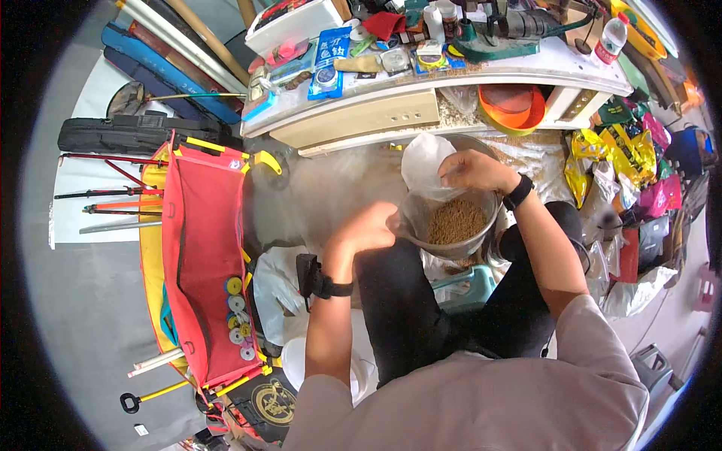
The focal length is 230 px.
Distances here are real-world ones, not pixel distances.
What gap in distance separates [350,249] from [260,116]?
0.572 metres

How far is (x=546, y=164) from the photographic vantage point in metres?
0.702

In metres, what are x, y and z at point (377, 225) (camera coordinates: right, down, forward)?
(0.005, 0.007, 0.351)

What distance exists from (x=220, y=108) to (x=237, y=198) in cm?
72.6

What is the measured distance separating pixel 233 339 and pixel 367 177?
85.7cm

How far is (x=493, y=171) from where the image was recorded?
30.7 cm

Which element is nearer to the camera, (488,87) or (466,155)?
(466,155)

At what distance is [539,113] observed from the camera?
22.66 inches

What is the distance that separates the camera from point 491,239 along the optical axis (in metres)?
0.743

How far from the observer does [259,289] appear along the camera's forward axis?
0.907 meters

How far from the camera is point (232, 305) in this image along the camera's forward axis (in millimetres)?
689

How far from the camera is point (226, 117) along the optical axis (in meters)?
1.050

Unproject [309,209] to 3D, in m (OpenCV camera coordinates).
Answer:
(-0.299, -0.052, 1.038)

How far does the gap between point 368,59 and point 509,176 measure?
446 mm

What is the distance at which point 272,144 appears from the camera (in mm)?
1158

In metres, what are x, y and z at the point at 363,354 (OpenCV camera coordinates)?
(-0.033, 0.413, 0.627)

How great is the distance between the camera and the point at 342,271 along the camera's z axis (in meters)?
0.326

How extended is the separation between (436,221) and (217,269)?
2.351 ft

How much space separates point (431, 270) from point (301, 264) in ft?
1.985
